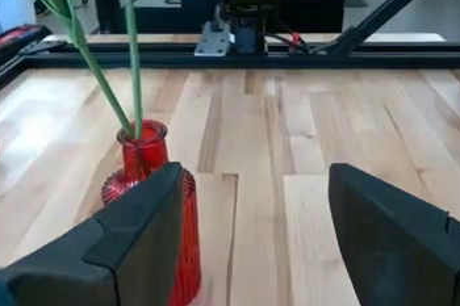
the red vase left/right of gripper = left
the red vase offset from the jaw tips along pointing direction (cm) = 13
